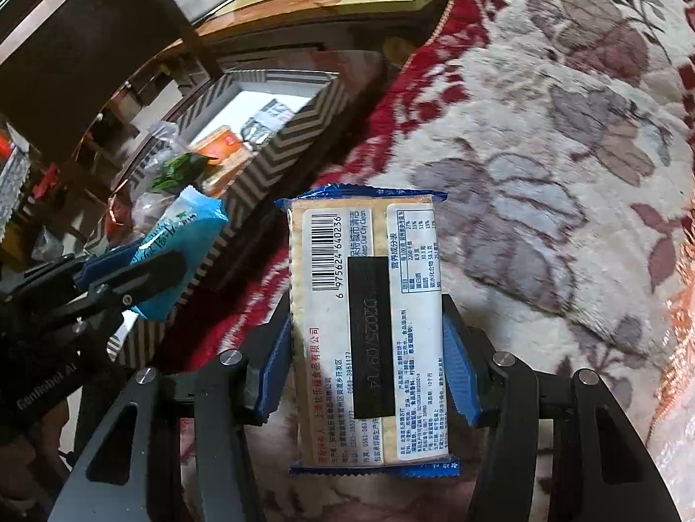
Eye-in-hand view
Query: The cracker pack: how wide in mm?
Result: It's about 52 millimeters across.
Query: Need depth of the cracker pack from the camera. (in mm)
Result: The camera is 99 millimeters from the cracker pack.
